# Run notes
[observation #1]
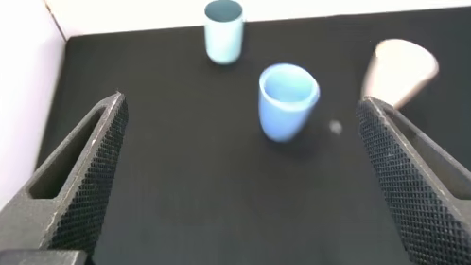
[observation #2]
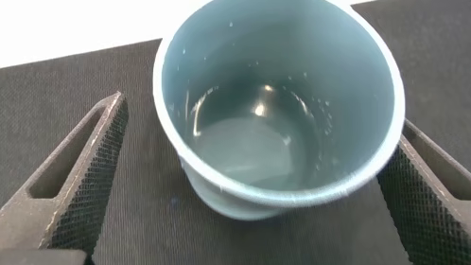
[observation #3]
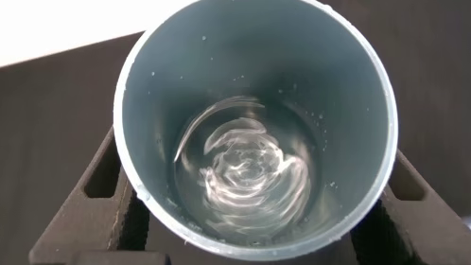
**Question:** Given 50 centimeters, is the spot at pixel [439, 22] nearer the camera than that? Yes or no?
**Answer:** Yes.

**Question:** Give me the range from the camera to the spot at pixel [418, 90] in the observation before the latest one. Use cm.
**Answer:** 20.4

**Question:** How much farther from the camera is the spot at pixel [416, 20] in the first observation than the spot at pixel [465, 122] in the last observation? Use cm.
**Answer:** 38.7

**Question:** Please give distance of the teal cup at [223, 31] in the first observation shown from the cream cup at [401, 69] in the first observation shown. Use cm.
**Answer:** 27.2

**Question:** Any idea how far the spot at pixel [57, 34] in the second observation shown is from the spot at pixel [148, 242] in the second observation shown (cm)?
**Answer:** 14.9

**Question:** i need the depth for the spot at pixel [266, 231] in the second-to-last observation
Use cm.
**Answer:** 16.5

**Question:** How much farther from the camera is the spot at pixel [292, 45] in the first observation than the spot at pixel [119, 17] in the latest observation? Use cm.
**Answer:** 30.4

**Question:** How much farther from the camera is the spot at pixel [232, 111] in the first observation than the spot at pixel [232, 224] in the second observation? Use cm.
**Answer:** 35.4

